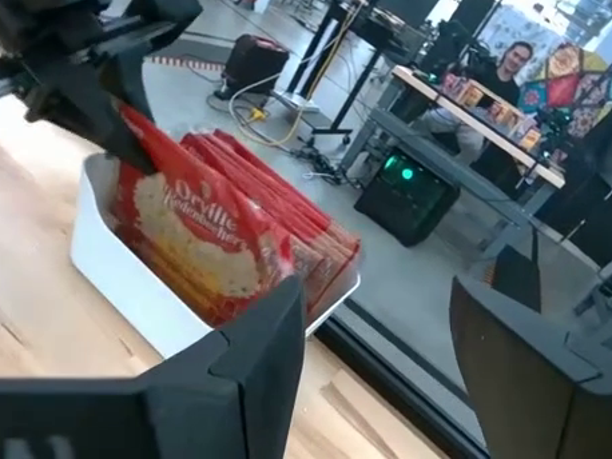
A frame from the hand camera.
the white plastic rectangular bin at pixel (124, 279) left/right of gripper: left
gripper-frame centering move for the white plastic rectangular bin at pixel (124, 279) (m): left: 0.158 and down: 0.086
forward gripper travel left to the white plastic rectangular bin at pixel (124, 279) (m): 0.167
